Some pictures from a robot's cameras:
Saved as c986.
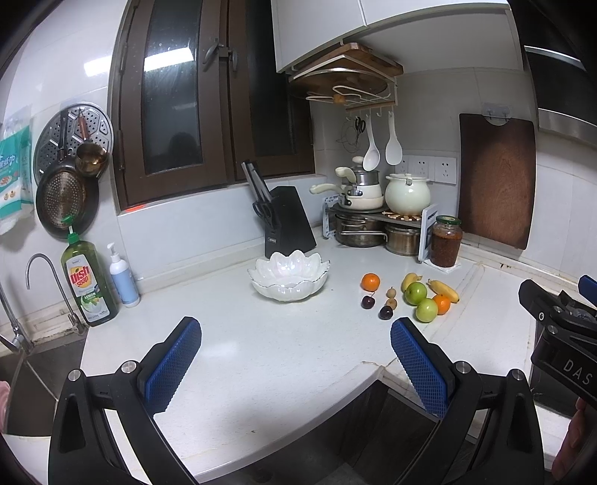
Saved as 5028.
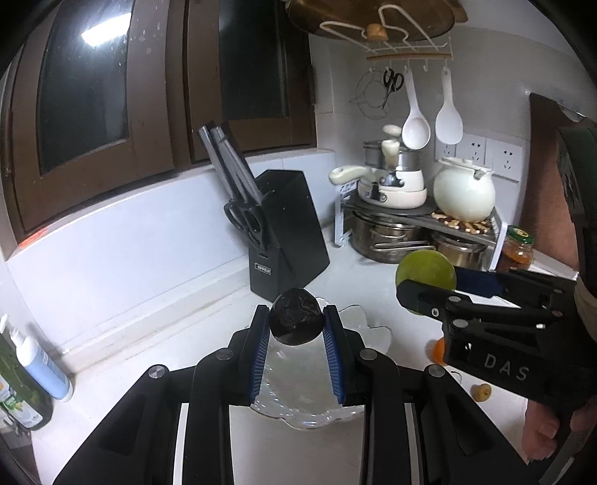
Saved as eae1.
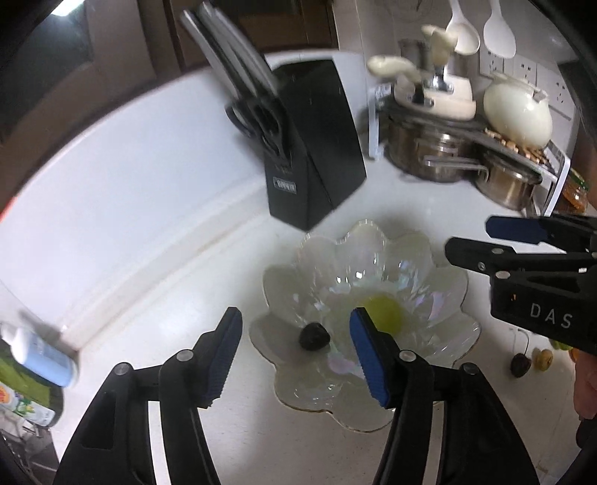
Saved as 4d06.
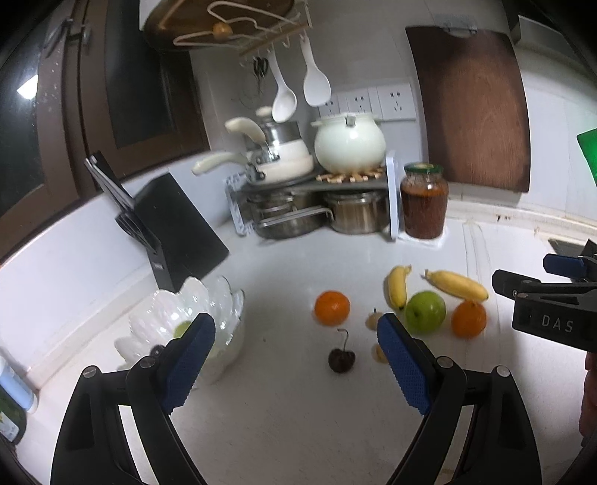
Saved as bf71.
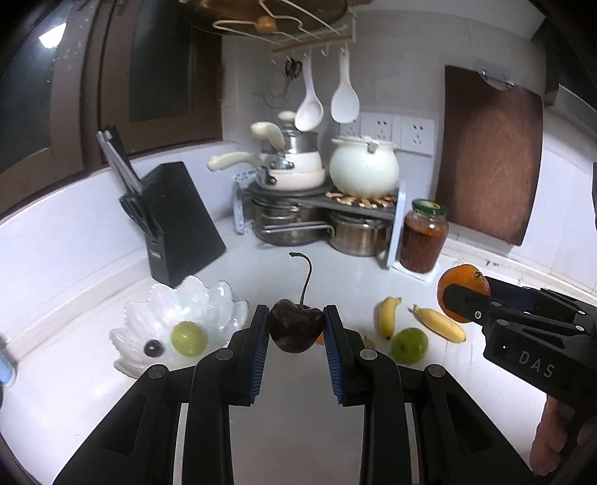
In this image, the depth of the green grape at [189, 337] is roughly 25.9 cm.
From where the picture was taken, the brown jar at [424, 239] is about 40.8 cm away.
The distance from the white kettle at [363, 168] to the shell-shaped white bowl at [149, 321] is 47.3 cm.
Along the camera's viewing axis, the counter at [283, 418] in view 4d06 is 18.5 cm out.
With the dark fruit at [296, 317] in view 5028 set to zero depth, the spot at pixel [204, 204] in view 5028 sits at 26.8 cm.
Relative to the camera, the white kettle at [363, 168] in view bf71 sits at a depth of 42.6 cm.
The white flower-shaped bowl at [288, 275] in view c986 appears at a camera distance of 62.0 cm.
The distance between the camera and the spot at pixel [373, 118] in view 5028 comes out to 51.3 cm.
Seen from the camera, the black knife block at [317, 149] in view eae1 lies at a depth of 26.0 cm.
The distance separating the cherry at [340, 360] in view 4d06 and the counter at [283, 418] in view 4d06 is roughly 8.6 cm.
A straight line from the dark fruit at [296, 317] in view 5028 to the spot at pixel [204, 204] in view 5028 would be 33.5 cm long.
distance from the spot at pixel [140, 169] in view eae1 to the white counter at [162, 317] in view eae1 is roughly 20.1 cm
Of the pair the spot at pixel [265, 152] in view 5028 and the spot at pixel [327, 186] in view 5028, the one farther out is the spot at pixel [327, 186] in view 5028.
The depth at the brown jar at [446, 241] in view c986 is 56.5 cm.
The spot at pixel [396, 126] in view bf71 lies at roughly 46.8 cm from the camera.
